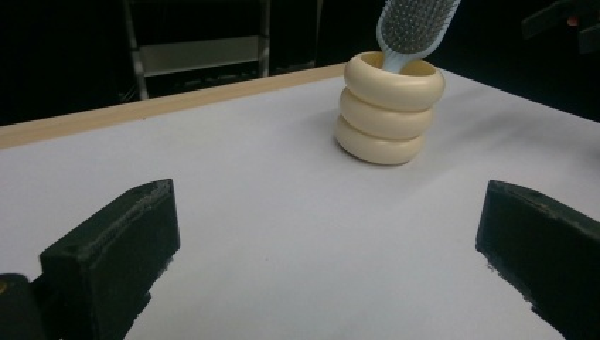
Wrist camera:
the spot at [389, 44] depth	33 cm.
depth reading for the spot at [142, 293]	7 cm.
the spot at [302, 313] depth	20 cm.
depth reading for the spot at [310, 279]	22 cm.
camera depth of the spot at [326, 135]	38 cm.
